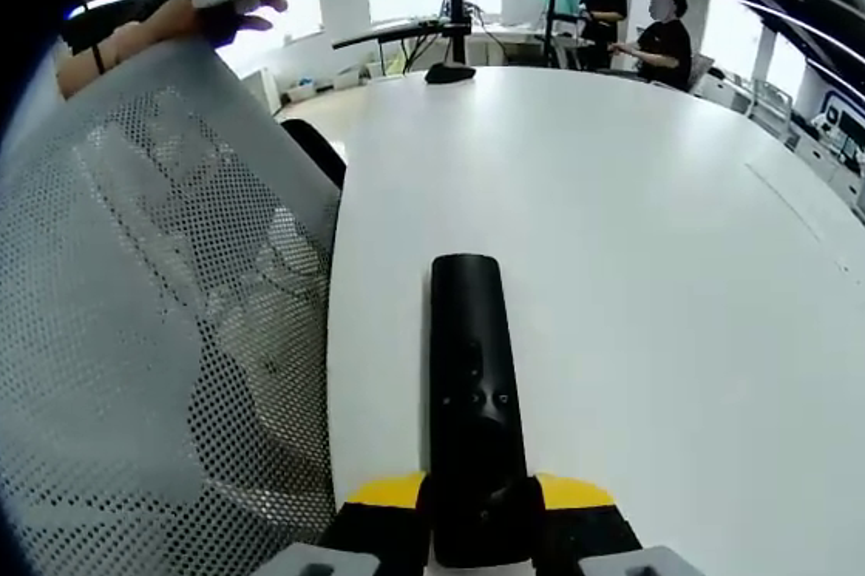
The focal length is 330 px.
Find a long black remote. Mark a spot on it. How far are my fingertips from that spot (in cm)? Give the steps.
Where the fingertips would meet: pixel (508, 461), depth ≈ 12.8 cm
Long black remote: pixel (478, 474), depth ≈ 10.7 cm
Forward = object depth − fingertip depth = 10.7 − 12.8 = -2.1 cm
Right of the fingertips ≈ -1.2 cm
Down from the fingertips ≈ -0.3 cm
Straight-line distance = √(forward² + right² + down²) = √((-2.1)² + (-1.2)² + (-0.3)²) = 2.4 cm
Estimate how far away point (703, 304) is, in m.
0.17
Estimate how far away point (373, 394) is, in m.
0.14
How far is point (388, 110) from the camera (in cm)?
37.2
